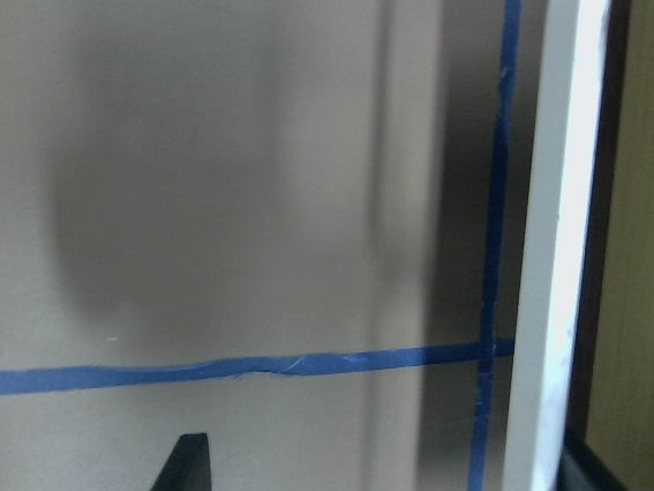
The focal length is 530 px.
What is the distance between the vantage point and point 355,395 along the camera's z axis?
278 mm

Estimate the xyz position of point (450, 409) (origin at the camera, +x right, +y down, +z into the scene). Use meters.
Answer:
(0.070, 0.093, 0.302)

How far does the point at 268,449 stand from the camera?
265mm

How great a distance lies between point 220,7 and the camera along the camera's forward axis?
0.23 metres

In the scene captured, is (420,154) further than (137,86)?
Yes

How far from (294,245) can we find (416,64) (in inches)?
4.28

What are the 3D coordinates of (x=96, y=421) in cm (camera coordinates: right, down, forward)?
(-10.2, 7.8, 23.6)

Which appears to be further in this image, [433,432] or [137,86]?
[433,432]

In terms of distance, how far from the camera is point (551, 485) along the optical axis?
0.444ft

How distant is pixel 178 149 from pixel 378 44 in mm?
107

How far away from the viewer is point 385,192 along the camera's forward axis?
268mm

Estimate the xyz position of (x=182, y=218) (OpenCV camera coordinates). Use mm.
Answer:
(-64, -12, 238)

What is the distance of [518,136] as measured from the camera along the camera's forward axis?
0.29 m

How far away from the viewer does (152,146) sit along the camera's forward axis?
23.0 centimetres

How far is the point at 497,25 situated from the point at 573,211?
6.50 inches

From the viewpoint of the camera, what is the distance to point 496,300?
0.30 meters

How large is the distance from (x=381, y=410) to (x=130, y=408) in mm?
126

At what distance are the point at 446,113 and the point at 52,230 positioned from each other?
0.636 ft

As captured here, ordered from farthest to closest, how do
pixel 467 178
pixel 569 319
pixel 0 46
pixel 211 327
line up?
pixel 467 178
pixel 211 327
pixel 0 46
pixel 569 319

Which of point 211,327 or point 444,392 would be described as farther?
point 444,392

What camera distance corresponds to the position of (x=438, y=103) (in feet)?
0.90

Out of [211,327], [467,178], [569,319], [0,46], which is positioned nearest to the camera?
[569,319]

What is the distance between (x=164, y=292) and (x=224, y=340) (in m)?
0.04
